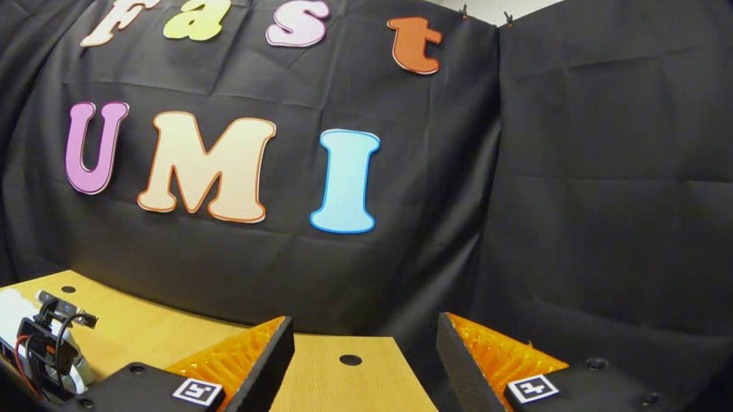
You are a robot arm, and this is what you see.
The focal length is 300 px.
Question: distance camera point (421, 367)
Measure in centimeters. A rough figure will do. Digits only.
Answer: 84

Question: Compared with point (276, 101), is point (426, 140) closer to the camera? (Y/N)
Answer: N.

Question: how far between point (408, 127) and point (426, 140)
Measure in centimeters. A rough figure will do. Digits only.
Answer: 7

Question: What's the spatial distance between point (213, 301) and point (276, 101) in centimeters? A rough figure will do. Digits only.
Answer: 64

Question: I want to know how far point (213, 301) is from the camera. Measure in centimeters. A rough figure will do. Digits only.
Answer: 66

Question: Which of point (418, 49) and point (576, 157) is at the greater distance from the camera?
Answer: point (418, 49)

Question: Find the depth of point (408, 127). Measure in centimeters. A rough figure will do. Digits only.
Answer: 82

